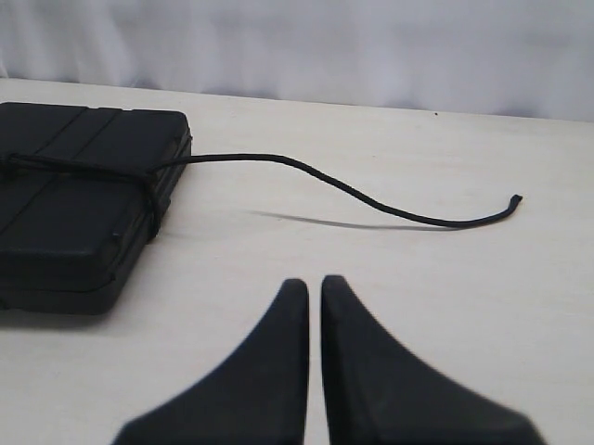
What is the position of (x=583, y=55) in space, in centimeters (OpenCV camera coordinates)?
(40.4, -21.0, 64.8)

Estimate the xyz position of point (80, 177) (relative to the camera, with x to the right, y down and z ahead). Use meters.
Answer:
(-0.183, -0.023, 0.392)

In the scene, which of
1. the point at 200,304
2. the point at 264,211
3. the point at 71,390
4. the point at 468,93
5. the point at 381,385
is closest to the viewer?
the point at 381,385

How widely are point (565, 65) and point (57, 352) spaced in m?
0.712

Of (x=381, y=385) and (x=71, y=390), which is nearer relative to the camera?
(x=381, y=385)

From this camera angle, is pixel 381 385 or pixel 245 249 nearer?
pixel 381 385

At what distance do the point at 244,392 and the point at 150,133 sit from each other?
1.442ft

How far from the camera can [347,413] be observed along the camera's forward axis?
6.6 cm

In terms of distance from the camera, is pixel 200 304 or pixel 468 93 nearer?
pixel 200 304

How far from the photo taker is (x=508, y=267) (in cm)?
41.3

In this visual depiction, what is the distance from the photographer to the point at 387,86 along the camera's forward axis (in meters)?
0.702

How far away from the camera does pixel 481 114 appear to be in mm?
709

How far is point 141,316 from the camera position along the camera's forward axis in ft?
1.139

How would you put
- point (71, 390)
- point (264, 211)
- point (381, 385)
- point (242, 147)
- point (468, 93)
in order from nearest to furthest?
point (381, 385) → point (71, 390) → point (264, 211) → point (242, 147) → point (468, 93)

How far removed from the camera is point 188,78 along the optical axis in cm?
72.7

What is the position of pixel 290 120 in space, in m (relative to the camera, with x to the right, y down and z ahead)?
(-0.008, -0.121, 0.661)

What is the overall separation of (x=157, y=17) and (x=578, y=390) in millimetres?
673

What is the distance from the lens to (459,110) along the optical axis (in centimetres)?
71.2

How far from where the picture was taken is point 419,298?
1.231 ft

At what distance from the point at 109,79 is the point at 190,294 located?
0.512m

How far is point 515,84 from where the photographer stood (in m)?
0.681

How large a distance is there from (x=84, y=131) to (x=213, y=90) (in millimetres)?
299

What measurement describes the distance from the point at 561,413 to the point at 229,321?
232mm
